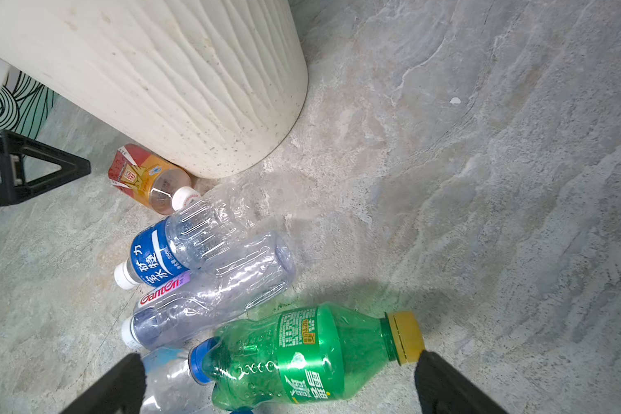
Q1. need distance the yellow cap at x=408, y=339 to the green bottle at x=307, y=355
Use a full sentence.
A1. The yellow cap at x=408, y=339 and the green bottle at x=307, y=355 are 6.5 centimetres apart.

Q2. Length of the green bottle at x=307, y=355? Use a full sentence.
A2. In real life, the green bottle at x=307, y=355 is about 18.2 centimetres long.

